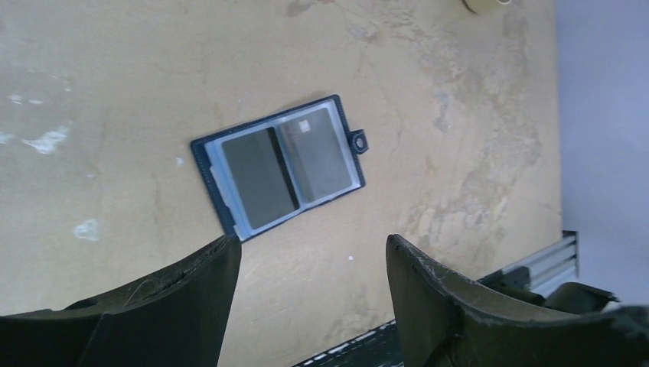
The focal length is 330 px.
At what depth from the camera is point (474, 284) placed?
0.089m

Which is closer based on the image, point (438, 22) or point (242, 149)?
point (242, 149)

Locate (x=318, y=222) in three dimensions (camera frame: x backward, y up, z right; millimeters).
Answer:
(-356, -39, -12)

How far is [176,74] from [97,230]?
0.140 meters

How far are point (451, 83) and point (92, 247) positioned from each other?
46.0 cm

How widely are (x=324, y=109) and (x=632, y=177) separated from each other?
1.968 ft

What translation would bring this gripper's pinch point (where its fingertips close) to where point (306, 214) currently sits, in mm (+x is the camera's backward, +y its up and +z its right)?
(-200, -4, -16)

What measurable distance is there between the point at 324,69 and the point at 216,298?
0.293 metres

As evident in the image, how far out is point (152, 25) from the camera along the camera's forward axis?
266 millimetres

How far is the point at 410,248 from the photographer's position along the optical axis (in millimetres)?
119

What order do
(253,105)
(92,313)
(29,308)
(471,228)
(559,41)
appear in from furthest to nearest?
(559,41)
(471,228)
(253,105)
(29,308)
(92,313)

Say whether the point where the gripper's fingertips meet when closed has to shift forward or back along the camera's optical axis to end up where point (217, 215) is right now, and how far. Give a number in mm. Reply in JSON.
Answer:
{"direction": "forward", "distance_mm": 150}

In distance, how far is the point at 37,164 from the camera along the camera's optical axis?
230mm

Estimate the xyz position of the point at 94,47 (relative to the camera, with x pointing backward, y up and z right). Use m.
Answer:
(-0.246, 0.105, -0.178)

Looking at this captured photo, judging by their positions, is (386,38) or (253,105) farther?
(386,38)

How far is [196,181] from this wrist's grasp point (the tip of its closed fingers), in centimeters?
17.9

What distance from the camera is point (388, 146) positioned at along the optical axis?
1.333 feet

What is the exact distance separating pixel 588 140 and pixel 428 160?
15.99 inches

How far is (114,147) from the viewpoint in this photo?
10.02 inches

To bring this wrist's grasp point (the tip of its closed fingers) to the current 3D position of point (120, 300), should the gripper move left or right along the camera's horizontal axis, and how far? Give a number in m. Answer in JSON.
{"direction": "left", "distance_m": 0.039}

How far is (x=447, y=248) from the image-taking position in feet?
1.553

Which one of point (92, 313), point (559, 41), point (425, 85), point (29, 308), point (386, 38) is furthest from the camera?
point (559, 41)

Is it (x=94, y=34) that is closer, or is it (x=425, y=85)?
(x=94, y=34)

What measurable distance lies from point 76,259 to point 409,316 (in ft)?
0.839

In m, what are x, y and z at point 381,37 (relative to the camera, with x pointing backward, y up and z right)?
(-0.396, 0.180, 0.063)

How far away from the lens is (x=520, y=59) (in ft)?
1.847

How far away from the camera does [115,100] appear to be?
25.4 centimetres
